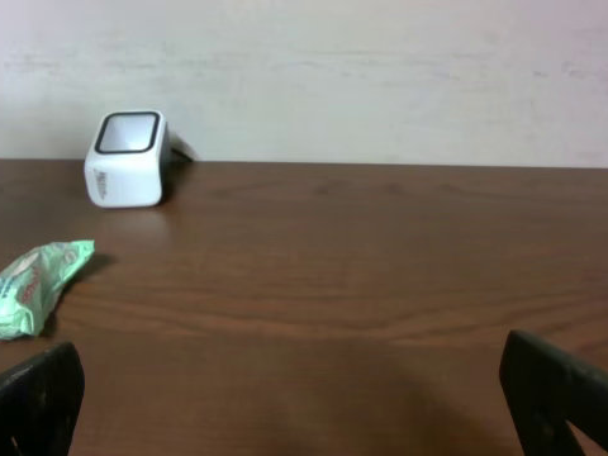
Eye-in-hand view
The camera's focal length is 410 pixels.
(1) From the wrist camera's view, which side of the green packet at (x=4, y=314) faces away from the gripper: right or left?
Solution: left
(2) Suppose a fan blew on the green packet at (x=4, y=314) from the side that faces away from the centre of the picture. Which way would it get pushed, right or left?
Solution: right
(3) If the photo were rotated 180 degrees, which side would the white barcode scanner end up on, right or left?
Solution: right
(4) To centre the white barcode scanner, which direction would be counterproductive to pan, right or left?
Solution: right
